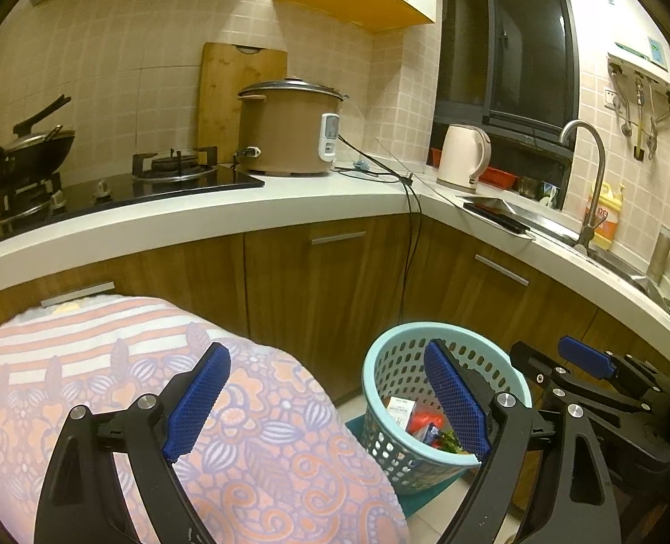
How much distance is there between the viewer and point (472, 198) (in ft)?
2.472

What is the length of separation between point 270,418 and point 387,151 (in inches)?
44.42

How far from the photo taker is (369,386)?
1.054ft

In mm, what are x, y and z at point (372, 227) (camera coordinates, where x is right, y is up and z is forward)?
(86, 101, 612)

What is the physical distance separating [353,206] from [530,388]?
0.599 m

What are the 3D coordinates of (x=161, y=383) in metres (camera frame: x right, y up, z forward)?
(-0.168, -0.109, 0.211)

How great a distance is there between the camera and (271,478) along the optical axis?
0.164m

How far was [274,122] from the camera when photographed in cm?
54.1

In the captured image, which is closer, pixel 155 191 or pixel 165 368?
pixel 165 368

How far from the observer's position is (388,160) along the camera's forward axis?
1.091m

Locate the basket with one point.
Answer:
(399,369)

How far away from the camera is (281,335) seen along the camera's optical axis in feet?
1.943

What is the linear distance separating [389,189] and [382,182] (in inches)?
3.79

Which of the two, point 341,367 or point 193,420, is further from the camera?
point 341,367

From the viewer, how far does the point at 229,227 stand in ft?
1.282

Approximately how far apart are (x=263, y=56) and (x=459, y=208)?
32.77 inches

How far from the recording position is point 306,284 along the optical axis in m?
0.571

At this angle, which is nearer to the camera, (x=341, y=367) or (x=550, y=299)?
(x=550, y=299)
